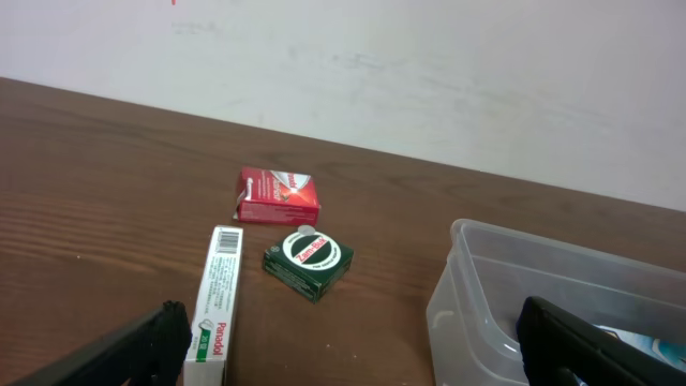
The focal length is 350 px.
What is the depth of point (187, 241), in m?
0.338
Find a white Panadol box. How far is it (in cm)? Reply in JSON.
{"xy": [215, 305], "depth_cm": 22.6}
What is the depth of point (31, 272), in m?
0.270
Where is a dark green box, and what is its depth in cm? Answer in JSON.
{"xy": [308, 261], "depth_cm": 31.9}
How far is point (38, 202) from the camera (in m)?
0.334
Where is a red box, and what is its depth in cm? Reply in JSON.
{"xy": [277, 194], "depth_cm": 38.5}
